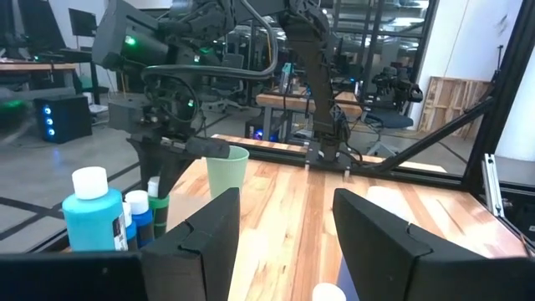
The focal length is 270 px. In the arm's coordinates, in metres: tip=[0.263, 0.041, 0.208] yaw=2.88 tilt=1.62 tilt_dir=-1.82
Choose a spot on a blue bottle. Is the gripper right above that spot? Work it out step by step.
Blue bottle: at (136, 197)
Where the gripper would land: below the image
Error right in the image ≈ -0.171 m
Error up in the image ≈ 0.209 m
Image right, in the arm's axes = (cos(yaw), sin(yaw)) = (cos(2.88), sin(2.88)) = (-0.966, 0.259)
Image up, in the arm's axes = (-sin(yaw), cos(yaw)) = (-0.259, -0.966)
Move = error right · image right + error up · image up = -0.171 · (-0.966, 0.259) + 0.209 · (-0.259, -0.966) = (0.111, -0.246) m
New position = tip + move = (0.263, 0.041) + (0.111, -0.246) = (0.374, -0.205) m
Length of the move = √(0.111² + (-0.246)²) = 0.270 m
Lined up (within 0.02 m)? 0.270 ≥ 0.02, so no
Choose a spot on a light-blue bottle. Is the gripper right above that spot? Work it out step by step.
Light-blue bottle: at (94, 214)
Where the gripper would land: below the image
Error right in the image ≈ -0.166 m
Error up in the image ≈ 0.119 m
Image right, in the arm's axes = (cos(yaw), sin(yaw)) = (cos(2.88), sin(2.88)) = (-0.966, 0.259)
Image up, in the arm's axes = (-sin(yaw), cos(yaw)) = (-0.259, -0.966)
Move = error right · image right + error up · image up = -0.166 · (-0.966, 0.259) + 0.119 · (-0.259, -0.966) = (0.130, -0.158) m
New position = tip + move = (0.263, 0.041) + (0.130, -0.158) = (0.393, -0.117) m
Length of the move = √(0.130² + (-0.158)²) = 0.205 m
Lined up (within 0.02 m)? 0.205 ≥ 0.02, so no
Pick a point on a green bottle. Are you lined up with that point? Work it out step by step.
Green bottle: at (159, 204)
Where the gripper would land: below the image
Error right in the image ≈ -0.155 m
Error up in the image ≈ 0.240 m
Image right, in the arm's axes = (cos(yaw), sin(yaw)) = (cos(2.88), sin(2.88)) = (-0.966, 0.259)
Image up, in the arm's axes = (-sin(yaw), cos(yaw)) = (-0.259, -0.966)
Move = error right · image right + error up · image up = -0.155 · (-0.966, 0.259) + 0.240 · (-0.259, -0.966) = (0.088, -0.272) m
New position = tip + move = (0.263, 0.041) + (0.088, -0.272) = (0.351, -0.231) m
Length of the move = √(0.088² + (-0.272)²) = 0.286 m
Lined up (within 0.02 m)? 0.286 ≥ 0.02, so no
